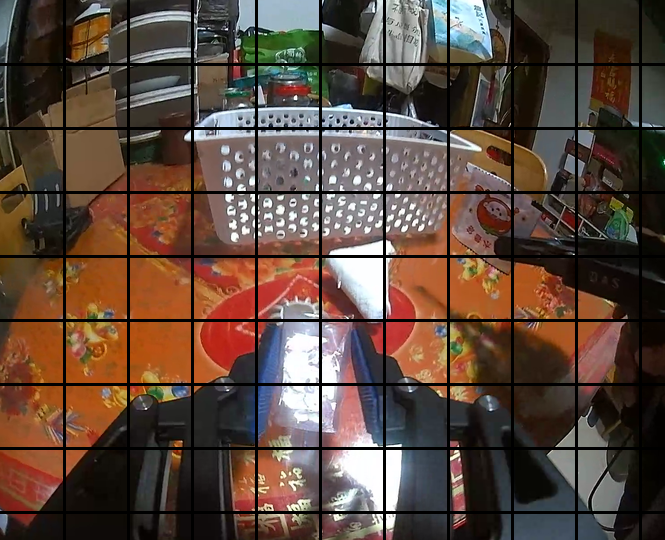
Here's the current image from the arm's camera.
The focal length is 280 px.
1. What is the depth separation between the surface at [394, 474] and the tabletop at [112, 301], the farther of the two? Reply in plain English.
70 millimeters.
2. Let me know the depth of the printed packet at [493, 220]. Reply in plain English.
It's about 188 millimeters away.
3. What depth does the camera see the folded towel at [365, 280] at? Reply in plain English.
About 218 millimeters from the camera.
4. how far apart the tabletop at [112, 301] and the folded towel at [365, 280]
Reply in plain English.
Approximately 233 millimeters.
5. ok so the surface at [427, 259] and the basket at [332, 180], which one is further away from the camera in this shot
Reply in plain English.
The surface at [427, 259] is deeper.
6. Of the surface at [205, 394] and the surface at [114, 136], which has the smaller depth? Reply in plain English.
The surface at [205, 394] is closest.
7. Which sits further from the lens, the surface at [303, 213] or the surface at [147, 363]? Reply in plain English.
Looks like the surface at [303, 213].
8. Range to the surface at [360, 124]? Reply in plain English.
392 millimeters, roughly.
